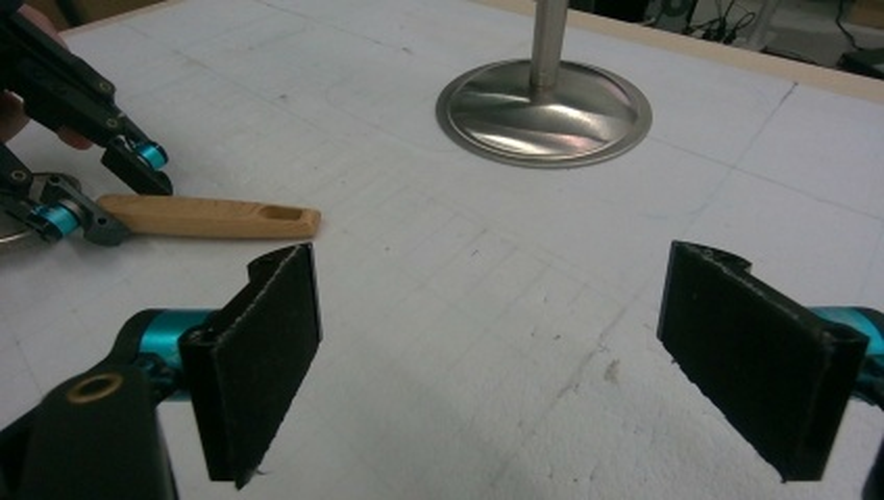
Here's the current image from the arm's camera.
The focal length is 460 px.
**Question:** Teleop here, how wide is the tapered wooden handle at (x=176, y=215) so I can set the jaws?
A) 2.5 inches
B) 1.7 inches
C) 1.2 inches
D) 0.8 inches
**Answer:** D

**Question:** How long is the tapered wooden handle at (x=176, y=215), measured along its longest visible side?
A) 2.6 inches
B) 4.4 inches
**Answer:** B

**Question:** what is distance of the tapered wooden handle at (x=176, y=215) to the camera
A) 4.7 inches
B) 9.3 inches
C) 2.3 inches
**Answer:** B

